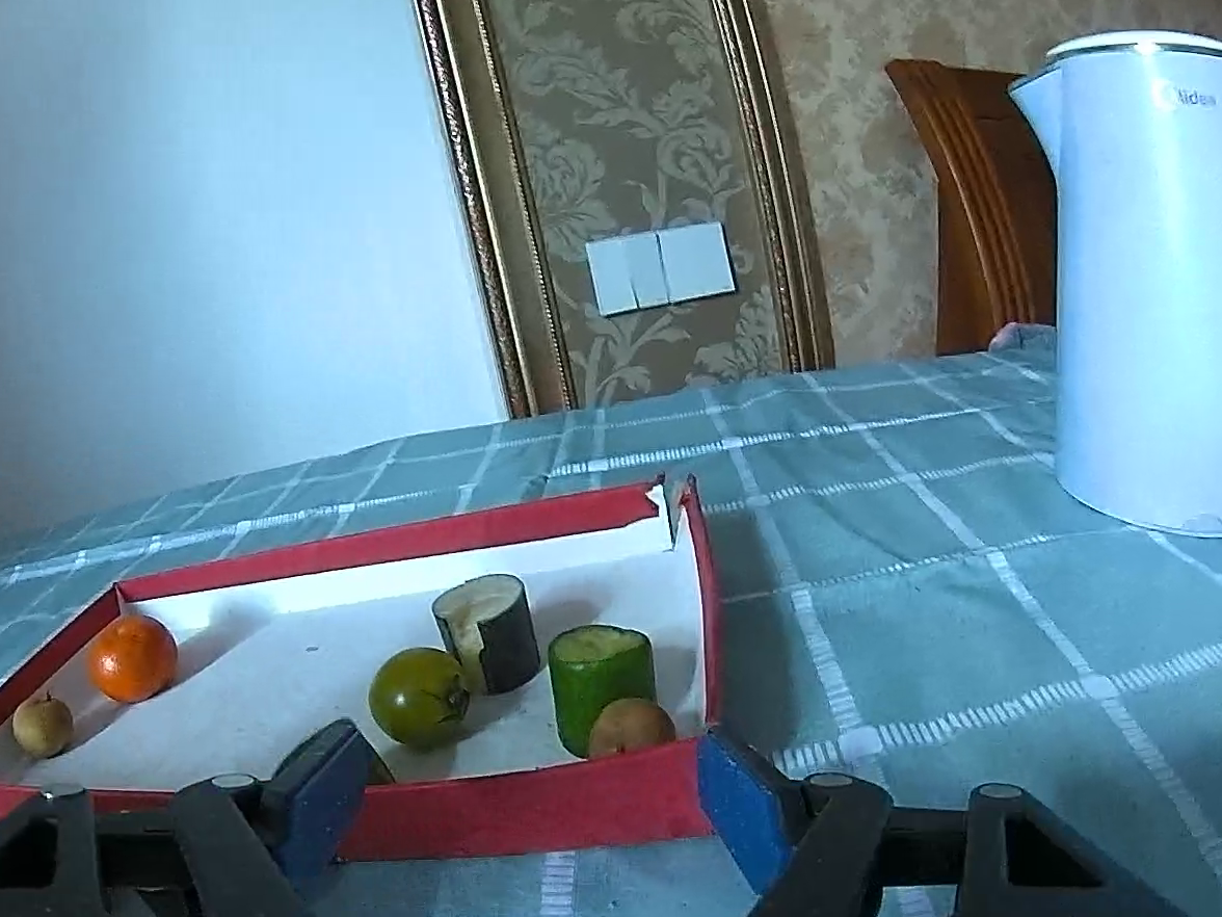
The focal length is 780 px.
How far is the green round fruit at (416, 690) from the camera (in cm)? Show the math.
True size ≈ 3.4 cm
Opposite edges: (403, 650), (434, 745)
Size in pixels = √((434 − 403)² + (745 − 650)²) = 100 px
Depth = focal length × true size ÷ size in pixels = 780 × 3.4 ÷ 100 = 26.5 cm
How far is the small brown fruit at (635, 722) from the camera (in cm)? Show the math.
True size ≈ 2.3 cm
Opposite edges: (590, 732), (668, 716)
Size in pixels = √((668 − 590)² + (732 − 716)²) = 80 px
Depth = focal length × true size ÷ size in pixels = 780 × 2.3 ÷ 80 = 22.4 cm
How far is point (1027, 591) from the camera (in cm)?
26.7
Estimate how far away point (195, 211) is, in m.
0.86
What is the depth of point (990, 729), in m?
0.21
